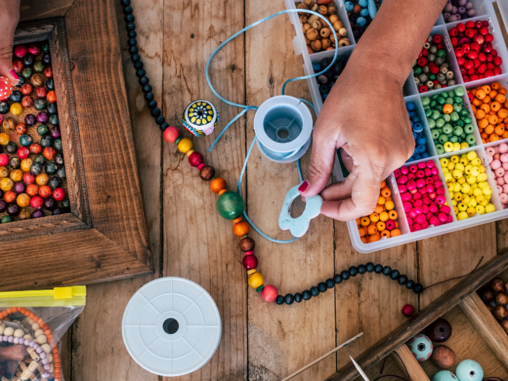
**Question:** Hey, how wide's the white plastic spool located at [283, 127]?
**Answer:** Close to 1.6in.

